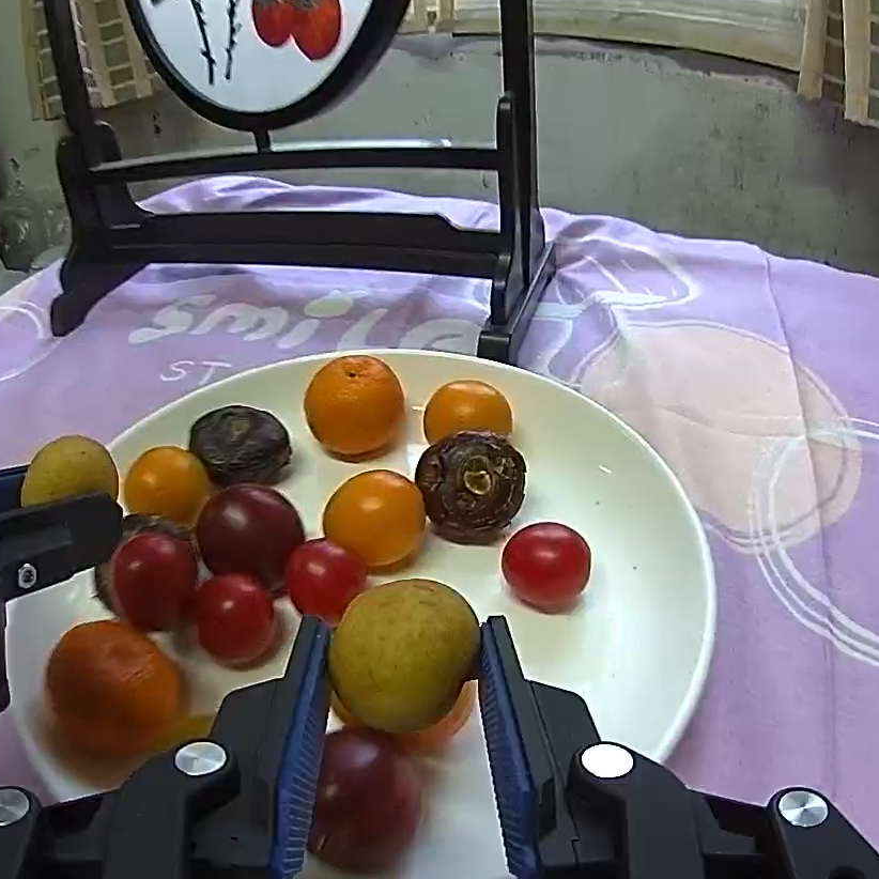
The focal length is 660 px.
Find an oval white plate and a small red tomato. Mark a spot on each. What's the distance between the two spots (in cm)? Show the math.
Oval white plate: pixel (636, 641), depth ~ 20.8 cm
Small red tomato: pixel (548, 559), depth ~ 21.8 cm
Gap across the image ~ 4.0 cm
Depth gap = 21.8 - 20.8 = 1.0 cm
Distance = sqrt(gap across the image**2 + depth gap**2) = sqrt(4.0**2 + 1.0**2) = 4.1 cm
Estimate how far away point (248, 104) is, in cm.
37.4
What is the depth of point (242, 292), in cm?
44.8
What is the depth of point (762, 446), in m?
0.280
